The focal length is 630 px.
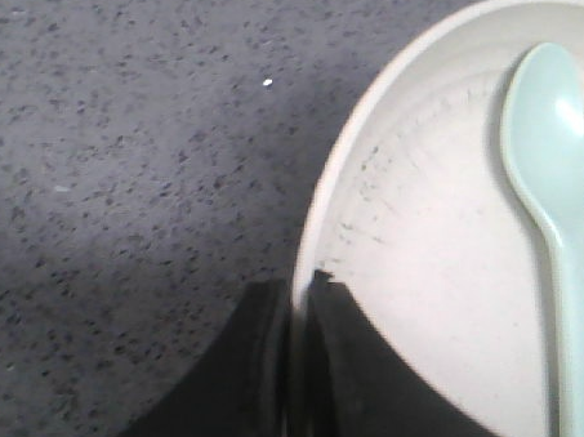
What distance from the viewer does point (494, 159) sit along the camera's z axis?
0.177 m

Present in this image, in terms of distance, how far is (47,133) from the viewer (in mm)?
200

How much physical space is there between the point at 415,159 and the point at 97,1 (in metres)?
0.130

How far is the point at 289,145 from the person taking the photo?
0.238 m

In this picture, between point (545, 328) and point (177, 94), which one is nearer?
point (545, 328)

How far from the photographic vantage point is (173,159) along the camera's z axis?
0.216 m

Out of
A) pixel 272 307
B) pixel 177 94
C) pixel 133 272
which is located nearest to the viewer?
pixel 272 307

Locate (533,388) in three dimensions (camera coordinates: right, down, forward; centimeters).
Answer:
(6.3, 4.4, 17.0)

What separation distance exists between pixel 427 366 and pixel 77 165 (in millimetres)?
122

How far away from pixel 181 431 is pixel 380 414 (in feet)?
0.070

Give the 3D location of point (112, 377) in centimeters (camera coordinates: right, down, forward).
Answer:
(-5.2, 4.6, 19.0)

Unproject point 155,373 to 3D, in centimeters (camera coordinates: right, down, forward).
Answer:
(-4.1, 4.6, 19.5)

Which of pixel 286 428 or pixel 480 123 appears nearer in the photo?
pixel 286 428

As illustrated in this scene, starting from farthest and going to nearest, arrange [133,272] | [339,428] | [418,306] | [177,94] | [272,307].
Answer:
1. [177,94]
2. [133,272]
3. [418,306]
4. [272,307]
5. [339,428]

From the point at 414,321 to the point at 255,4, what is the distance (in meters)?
0.151

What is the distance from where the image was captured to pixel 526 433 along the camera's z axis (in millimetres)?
168

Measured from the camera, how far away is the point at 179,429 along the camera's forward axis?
0.068 m

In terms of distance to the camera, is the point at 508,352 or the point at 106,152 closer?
the point at 508,352

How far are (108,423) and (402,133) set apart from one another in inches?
4.57

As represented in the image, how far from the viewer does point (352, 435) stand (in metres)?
0.067

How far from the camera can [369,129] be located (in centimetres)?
14.6

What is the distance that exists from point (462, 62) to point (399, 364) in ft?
0.356

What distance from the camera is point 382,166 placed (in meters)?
0.157
